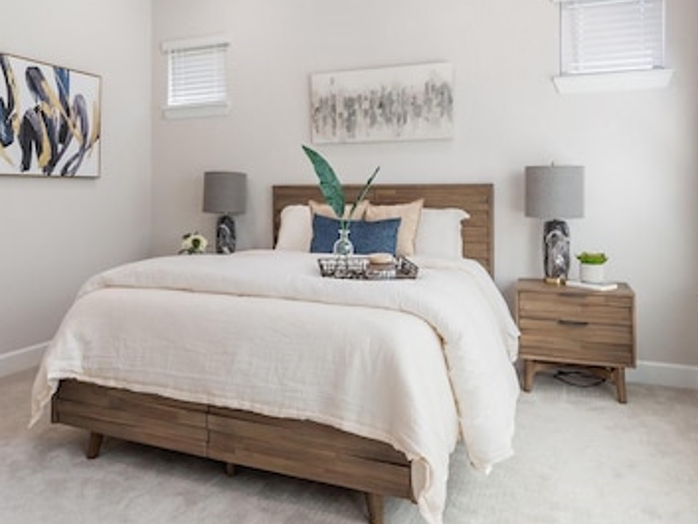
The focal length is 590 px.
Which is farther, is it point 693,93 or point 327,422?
point 693,93

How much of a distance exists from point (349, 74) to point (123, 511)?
3125 mm

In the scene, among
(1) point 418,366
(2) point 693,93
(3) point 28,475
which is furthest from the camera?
(2) point 693,93

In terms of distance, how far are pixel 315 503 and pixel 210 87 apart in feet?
11.3

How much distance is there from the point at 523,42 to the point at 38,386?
3398 mm

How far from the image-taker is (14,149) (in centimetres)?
357

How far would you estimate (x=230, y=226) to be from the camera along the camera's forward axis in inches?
175

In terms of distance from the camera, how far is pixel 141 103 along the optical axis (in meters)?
4.68

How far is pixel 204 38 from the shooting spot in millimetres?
4528

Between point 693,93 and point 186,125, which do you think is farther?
point 186,125

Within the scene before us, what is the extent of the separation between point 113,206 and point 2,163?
107cm

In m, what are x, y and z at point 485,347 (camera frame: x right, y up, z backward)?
(0.52, -0.32, -2.37)

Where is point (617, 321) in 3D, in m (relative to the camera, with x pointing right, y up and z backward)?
(1.43, -0.30, -3.35)

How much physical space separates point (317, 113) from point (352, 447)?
2803 millimetres

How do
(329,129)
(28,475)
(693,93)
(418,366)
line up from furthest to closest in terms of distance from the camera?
(329,129)
(693,93)
(28,475)
(418,366)

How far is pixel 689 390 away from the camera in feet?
12.1

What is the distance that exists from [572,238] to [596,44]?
1.21 meters

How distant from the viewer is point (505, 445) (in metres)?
2.21

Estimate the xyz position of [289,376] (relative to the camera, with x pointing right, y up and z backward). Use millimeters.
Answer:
(-220, -401, -2129)

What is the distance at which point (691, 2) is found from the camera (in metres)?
3.48

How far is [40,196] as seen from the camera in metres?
3.84

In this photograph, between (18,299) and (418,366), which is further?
(18,299)

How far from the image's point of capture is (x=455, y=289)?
2.57 meters
